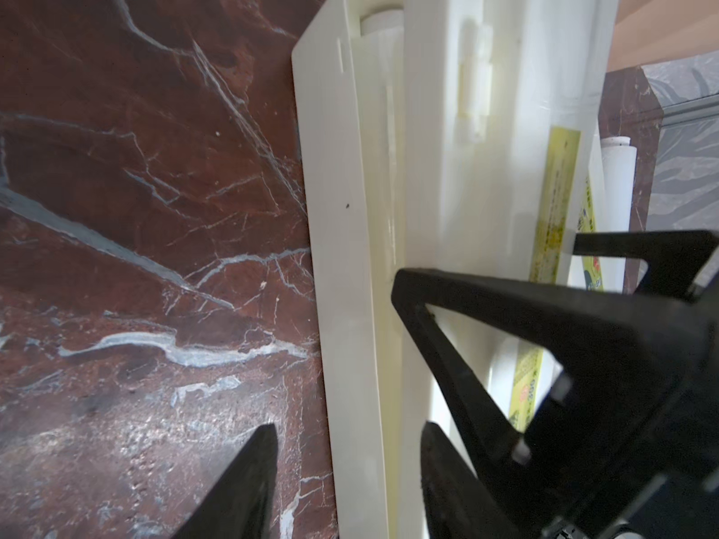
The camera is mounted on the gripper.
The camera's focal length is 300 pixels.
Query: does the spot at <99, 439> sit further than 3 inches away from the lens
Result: yep
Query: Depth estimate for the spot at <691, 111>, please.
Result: about 25.8 inches
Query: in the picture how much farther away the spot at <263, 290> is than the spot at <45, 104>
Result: about 2.5 inches
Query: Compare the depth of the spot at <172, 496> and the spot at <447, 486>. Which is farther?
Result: the spot at <172, 496>
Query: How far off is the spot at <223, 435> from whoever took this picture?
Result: about 7.0 inches
